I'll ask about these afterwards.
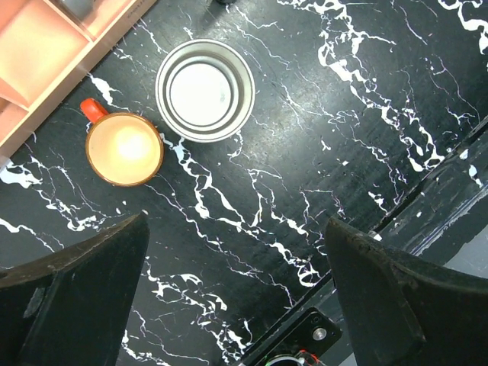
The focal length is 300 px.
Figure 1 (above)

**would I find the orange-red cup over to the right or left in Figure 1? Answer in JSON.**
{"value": "left"}

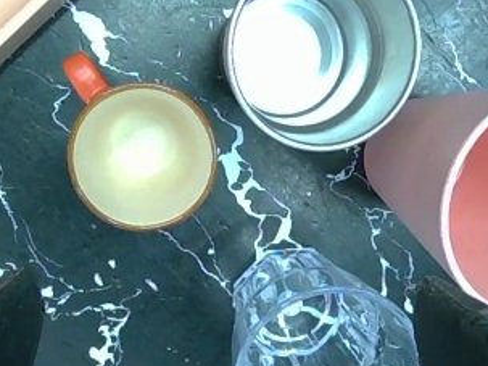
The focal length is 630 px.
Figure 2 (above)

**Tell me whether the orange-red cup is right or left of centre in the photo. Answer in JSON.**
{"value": "left"}

